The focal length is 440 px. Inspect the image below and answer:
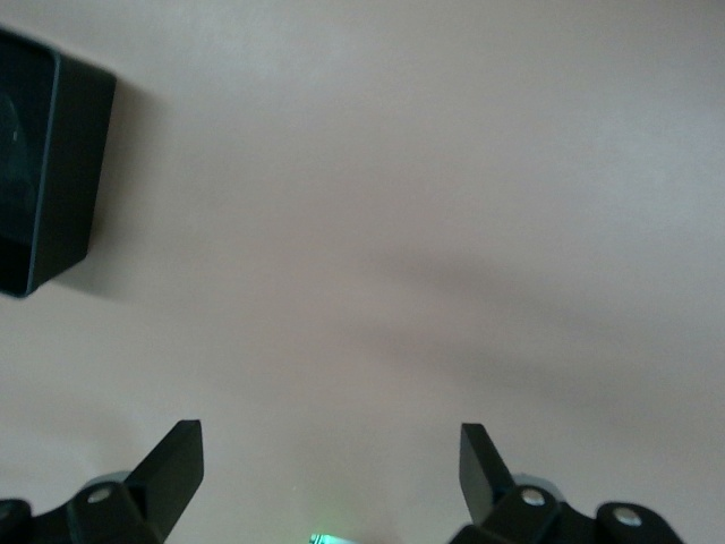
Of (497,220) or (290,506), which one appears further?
(290,506)

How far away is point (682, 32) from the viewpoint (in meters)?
0.436

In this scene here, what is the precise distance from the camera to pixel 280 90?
0.460 metres

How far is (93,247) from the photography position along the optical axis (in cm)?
51.5

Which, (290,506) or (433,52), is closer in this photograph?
(433,52)

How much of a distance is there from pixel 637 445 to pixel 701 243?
27.5cm

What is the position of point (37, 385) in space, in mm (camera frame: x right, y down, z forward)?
(-431, 148, 572)

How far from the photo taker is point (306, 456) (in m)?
0.592

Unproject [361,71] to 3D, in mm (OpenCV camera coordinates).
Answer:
(-4, -209, 453)

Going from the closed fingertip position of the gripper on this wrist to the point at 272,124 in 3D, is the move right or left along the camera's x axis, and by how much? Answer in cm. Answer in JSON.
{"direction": "left", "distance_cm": 8.9}

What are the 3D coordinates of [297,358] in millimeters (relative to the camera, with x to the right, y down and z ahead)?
(-85, 106, 550)

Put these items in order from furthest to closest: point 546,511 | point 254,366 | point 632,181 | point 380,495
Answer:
point 380,495
point 254,366
point 632,181
point 546,511

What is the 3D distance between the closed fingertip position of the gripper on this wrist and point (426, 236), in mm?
362

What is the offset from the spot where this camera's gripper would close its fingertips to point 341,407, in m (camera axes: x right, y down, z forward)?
(-0.020, 0.114, 0.405)

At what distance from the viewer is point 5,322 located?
0.546 metres

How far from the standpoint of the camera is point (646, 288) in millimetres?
512

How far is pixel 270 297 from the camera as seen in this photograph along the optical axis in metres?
0.528

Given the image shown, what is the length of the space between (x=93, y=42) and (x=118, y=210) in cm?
17.5

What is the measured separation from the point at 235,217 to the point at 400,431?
0.343 m

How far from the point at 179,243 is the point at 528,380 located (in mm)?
457

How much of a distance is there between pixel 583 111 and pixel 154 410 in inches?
24.87

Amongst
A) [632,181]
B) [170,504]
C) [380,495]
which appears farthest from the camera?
[380,495]

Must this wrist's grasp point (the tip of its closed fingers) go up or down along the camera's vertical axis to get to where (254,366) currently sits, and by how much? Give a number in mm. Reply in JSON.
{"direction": "down", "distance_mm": 58}

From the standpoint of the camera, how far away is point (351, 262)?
0.512 meters

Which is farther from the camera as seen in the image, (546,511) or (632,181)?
(632,181)

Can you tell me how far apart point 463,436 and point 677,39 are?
0.502m

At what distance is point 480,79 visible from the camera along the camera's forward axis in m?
0.452
